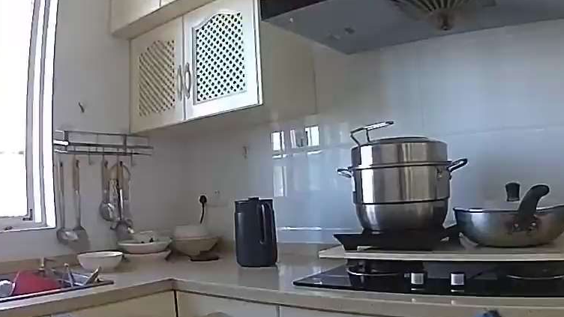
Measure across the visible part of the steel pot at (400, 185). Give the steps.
Real size ≈ 24.9 cm
Edges: (394, 231), (405, 136)
Size in the image = √((405 − 394)² + (231 − 136)²) = 96 px
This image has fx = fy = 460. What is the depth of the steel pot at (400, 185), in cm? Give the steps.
Distance = focal length × real size ÷ size in the image = 460 × 24.9 ÷ 96 = 119.3 cm
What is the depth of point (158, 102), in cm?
182.7
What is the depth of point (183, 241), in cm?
187.5
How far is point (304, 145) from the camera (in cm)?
179.0
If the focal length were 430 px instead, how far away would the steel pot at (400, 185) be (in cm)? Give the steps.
Distance = focal length × real size ÷ size in the image = 430 × 24.9 ÷ 96 = 111.5 cm
